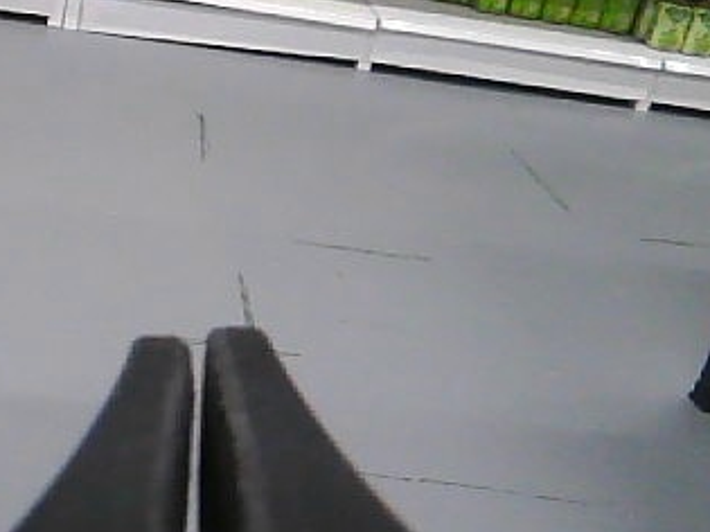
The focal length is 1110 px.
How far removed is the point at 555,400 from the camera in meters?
2.051

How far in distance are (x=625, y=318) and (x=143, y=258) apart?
3.085 feet

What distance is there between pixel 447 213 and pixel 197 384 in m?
2.536

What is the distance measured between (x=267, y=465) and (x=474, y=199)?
8.807ft

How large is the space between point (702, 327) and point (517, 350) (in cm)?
41.2

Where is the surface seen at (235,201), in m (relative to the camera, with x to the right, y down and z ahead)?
(-0.259, -0.138, 2.442)

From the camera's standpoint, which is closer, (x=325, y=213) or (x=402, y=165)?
(x=325, y=213)

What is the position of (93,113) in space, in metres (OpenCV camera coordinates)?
(-0.642, -0.371, 2.694)

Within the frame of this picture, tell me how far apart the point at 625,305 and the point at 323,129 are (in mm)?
898

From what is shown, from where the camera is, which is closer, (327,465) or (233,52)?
(327,465)

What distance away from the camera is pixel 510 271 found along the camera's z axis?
2.466 m

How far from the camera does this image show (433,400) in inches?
77.10

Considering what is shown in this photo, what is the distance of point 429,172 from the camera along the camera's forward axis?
2.863 metres

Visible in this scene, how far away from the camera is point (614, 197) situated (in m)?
3.016

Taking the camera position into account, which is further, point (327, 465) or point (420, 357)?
point (420, 357)

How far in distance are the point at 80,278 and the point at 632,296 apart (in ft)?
3.908

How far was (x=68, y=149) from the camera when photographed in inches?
97.65

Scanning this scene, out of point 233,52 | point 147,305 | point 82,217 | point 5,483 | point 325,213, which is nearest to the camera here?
point 5,483

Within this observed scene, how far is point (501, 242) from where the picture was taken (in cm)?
258.6

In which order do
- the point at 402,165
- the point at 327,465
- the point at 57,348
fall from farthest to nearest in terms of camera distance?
the point at 402,165, the point at 57,348, the point at 327,465

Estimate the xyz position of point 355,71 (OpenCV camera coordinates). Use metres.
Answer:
(0.005, -0.595, 3.409)

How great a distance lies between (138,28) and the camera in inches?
128.06

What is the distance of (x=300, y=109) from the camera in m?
3.038
